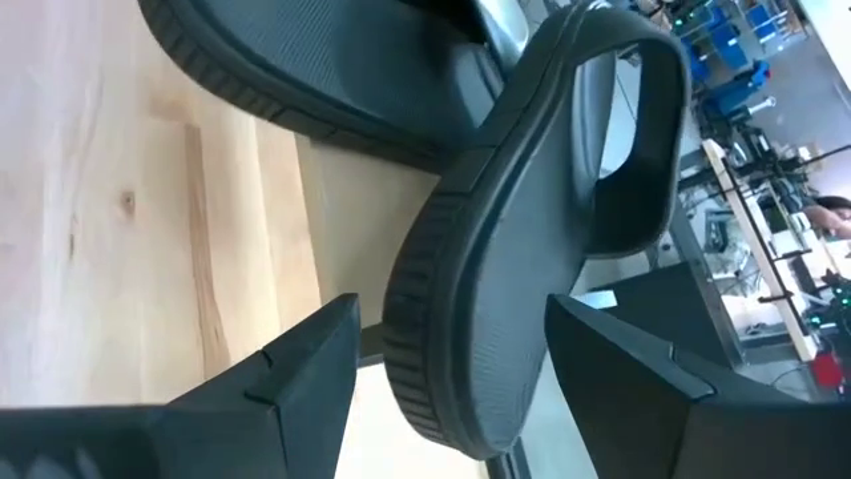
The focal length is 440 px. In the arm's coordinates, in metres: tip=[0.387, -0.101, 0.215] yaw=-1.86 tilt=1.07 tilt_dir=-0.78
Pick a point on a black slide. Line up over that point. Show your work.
Black slide: pixel (507, 233)
Going straight down, the gripper lands at: (410, 331)
Error right in the picture ≈ 0.024 m
Error up in the picture ≈ 0.033 m
Picture right, in the arm's axes = (cos(yaw), sin(yaw)) = (cos(-1.86), sin(-1.86)) = (-0.285, -0.958)
Picture up, in the arm's axes = (-sin(yaw), cos(yaw)) = (0.958, -0.285)
Move = error right · picture right + error up · picture up = 0.024 · (-0.285, -0.958) + 0.033 · (0.958, -0.285) = (0.025, -0.032) m
Target = tip + move = (0.387, -0.101) + (0.025, -0.032) = (0.412, -0.133) m
Distance to move = √(0.025² + (-0.032)²) = 0.041 m
Already lined up (within 0.02 m)? 0.041 ≥ 0.02, so no
